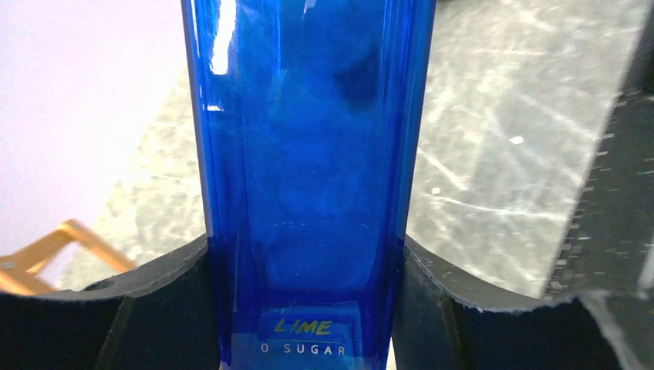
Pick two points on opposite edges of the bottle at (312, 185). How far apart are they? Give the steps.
Actual span ≈ 6.7 cm
Edge pixels: (202, 185), (410, 185)
Apparent span = 410 - 202 = 208 px
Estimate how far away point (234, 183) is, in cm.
10.3
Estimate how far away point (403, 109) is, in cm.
10.0
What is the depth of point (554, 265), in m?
0.326
